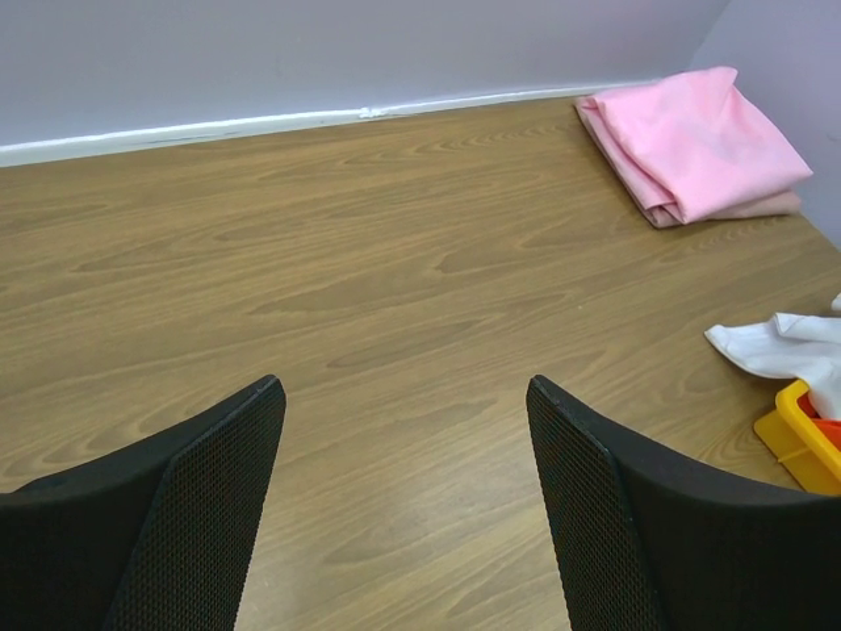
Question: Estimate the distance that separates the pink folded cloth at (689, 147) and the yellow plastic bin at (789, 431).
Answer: It's about 36.7 cm.

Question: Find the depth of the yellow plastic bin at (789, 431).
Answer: I'd say 45.9 cm.

